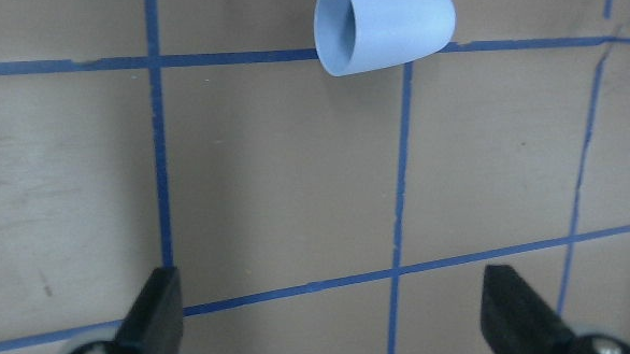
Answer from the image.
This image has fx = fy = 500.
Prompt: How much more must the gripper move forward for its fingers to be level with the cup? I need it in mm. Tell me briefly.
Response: Looks like 255 millimetres.

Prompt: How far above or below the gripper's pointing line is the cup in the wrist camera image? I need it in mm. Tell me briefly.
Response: Just 89 millimetres up.

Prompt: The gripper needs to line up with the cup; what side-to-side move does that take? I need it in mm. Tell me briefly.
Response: It's 44 millimetres to the right.

